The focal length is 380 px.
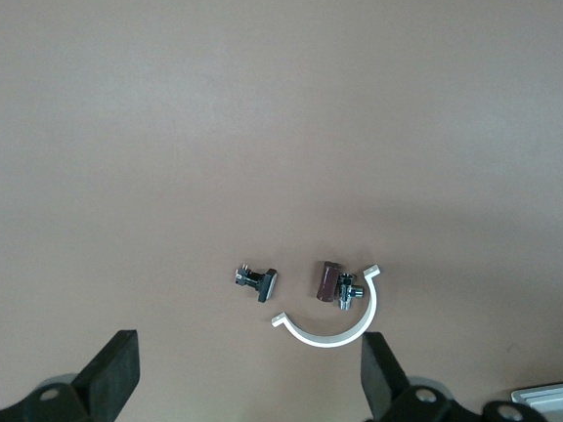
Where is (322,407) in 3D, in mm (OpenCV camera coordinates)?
(73, 354, 679)

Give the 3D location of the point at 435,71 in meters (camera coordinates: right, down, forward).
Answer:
(0.234, -0.212, 0.577)

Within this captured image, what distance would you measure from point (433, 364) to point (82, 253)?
25.14 inches

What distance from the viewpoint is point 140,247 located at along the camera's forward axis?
643 millimetres

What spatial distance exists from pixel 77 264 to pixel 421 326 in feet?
1.981

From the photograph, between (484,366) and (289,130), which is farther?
(484,366)

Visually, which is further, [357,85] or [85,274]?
[85,274]

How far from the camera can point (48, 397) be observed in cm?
10.3

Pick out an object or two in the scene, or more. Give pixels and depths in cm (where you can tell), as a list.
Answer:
- white C-shaped ring (337, 339)
- red button (325, 279): 61.8 cm

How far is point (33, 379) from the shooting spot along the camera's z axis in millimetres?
694

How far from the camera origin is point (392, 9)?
0.565 meters

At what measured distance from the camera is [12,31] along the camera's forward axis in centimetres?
59.1

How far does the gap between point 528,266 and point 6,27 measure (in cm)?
92.4

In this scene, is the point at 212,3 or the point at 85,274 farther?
the point at 85,274

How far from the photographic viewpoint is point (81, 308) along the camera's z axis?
666 mm

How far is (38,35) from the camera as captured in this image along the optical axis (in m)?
0.590

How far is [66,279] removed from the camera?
2.160ft

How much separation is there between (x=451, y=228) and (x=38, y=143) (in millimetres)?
694
